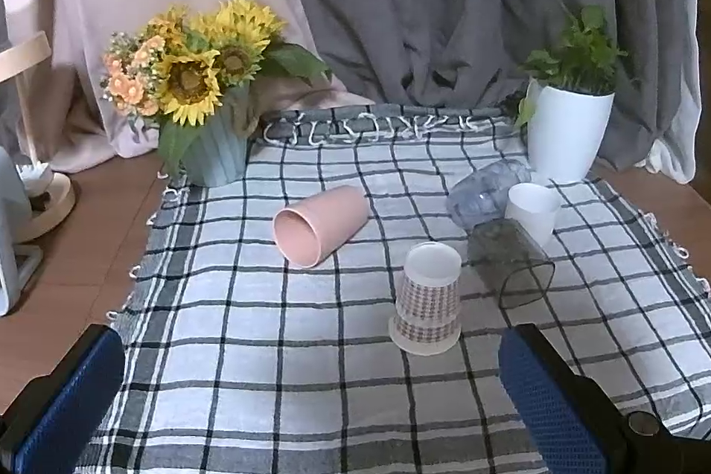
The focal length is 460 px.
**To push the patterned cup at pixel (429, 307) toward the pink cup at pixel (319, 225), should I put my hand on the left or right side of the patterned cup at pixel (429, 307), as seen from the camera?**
Right.

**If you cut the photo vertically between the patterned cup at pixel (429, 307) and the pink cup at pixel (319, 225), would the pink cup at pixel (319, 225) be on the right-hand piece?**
No.

